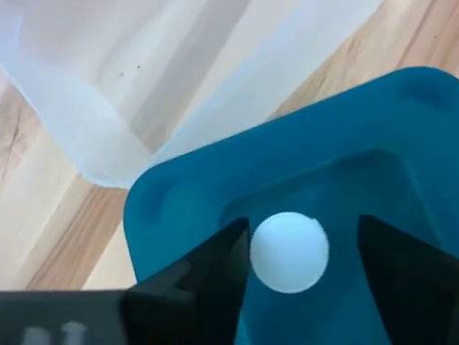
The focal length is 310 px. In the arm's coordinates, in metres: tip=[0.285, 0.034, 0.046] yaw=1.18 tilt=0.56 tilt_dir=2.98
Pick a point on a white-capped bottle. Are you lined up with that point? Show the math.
White-capped bottle: at (290, 251)
Where the gripper would land: (302, 229)
Gap right in the image ≈ -0.003 m
Gap up in the image ≈ -0.007 m
Image right, in the arm's axes = (cos(yaw), sin(yaw)) = (cos(1.18), sin(1.18)) = (0.381, 0.925)
Image up, in the arm's axes = (-sin(yaw), cos(yaw)) = (-0.925, 0.381)
Move = gap right × image right + gap up × image up = -0.003 × (0.381, 0.925) + (-0.007) × (-0.925, 0.381) = (0.005, -0.005) m
New position = tip + move = (0.285, 0.034) + (0.005, -0.005) = (0.290, 0.029) m
Length of the move = √(0.005² + (-0.005)²) = 0.007 m
Lined up (within 0.02 m)? 0.007 < 0.02, so yes
